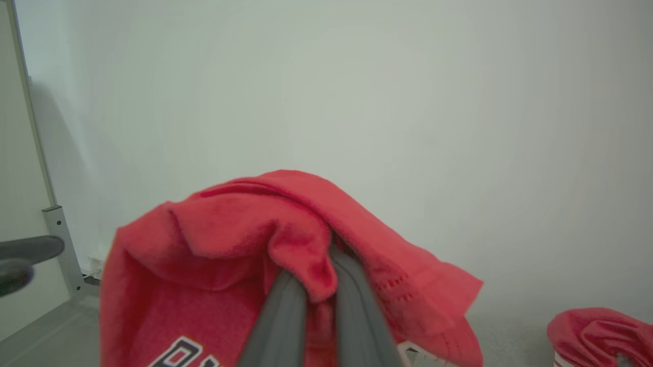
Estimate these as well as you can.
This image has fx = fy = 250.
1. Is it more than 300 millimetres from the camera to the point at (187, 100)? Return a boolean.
true
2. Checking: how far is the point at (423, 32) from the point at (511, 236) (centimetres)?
The direct distance between the point at (423, 32) and the point at (511, 236) works out to 49 centimetres.
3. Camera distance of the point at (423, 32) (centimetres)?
Looking through the camera, the point at (423, 32) is about 50 centimetres away.
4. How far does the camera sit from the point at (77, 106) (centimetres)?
The depth of the point at (77, 106) is 72 centimetres.
